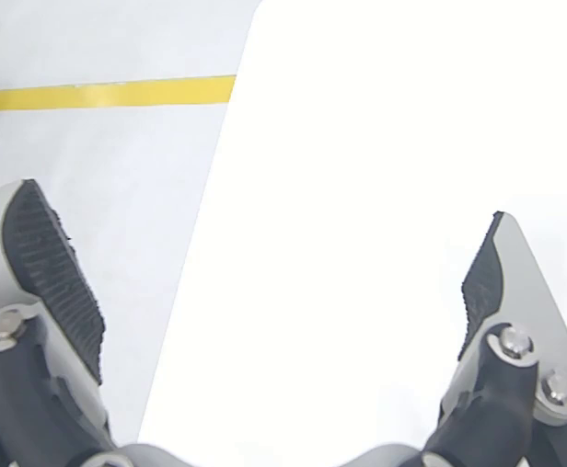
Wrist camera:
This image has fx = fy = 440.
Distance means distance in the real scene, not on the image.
### What's the distance between the spot at pixel [456, 464] and the spot at pixel [106, 301]? A rough figure will do.
123 cm

### Need the closer of the spot at pixel [174, 232] and the spot at pixel [312, 83] to the camera.
the spot at pixel [312, 83]

### What depth does the camera see the spot at pixel [214, 85] at? A rough figure will do.
130 cm

### In this picture, how far from the camera is the spot at pixel [180, 77]? A rough figure will do.
135 cm

### The spot at pixel [3, 438] or the spot at pixel [106, 301], which one's closer?
the spot at pixel [3, 438]

### how far away is the spot at pixel [456, 464] from the camera in this shot
A rough figure will do.
7 cm

